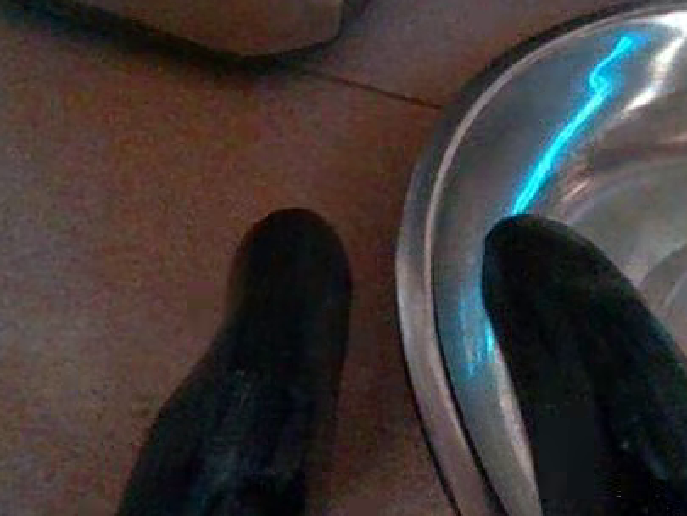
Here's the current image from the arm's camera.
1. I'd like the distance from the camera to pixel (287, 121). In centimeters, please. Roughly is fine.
18
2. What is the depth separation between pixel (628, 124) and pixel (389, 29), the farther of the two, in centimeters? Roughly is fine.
3
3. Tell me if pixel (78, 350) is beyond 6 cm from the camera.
yes
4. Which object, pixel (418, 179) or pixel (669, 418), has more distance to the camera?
pixel (418, 179)
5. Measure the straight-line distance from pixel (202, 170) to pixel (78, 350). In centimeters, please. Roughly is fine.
5
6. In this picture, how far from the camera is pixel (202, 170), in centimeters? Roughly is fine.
16
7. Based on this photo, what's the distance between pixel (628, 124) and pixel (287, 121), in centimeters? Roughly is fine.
9
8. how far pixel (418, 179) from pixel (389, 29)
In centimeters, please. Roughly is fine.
9
